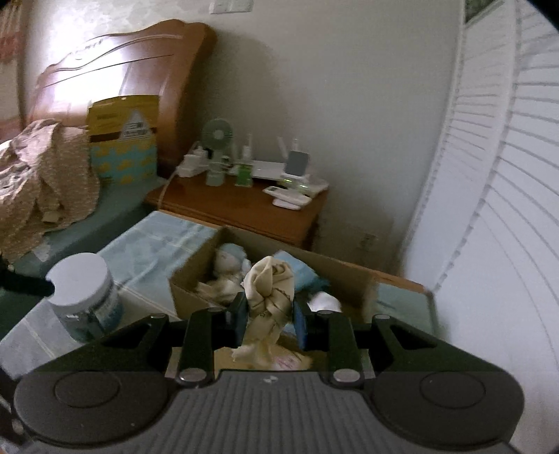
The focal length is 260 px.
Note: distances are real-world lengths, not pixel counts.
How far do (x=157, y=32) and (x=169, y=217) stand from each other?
33.21 inches

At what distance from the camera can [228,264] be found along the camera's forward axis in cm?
34.2

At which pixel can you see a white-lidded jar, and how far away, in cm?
(84,297), 22.9 cm

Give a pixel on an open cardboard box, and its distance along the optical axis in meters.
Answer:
[196,276], 0.319 meters

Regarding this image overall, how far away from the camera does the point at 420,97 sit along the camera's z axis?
25.53 inches

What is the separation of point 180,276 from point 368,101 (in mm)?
784

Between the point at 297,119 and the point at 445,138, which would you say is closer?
the point at 445,138

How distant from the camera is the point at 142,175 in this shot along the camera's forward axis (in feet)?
2.666

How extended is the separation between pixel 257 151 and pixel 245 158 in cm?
19.5

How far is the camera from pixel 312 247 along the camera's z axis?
1.065 meters

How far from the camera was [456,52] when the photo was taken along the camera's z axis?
49.6 cm

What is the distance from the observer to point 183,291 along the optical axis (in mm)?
262

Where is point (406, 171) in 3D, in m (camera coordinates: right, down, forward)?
(0.466, -0.233, 0.787)

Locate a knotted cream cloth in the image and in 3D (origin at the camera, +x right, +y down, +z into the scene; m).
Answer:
(269, 290), at (0.000, 0.027, 0.137)

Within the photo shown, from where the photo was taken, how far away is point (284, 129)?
869mm

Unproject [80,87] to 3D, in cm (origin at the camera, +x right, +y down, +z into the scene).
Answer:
(-100.5, -80.4, 92.9)

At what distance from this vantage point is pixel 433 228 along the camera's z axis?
609mm

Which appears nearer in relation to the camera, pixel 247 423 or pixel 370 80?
pixel 247 423

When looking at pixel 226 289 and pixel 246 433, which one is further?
pixel 226 289

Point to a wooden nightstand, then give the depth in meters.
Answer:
(241, 210), 0.684 meters

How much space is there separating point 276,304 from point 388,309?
28.9 cm
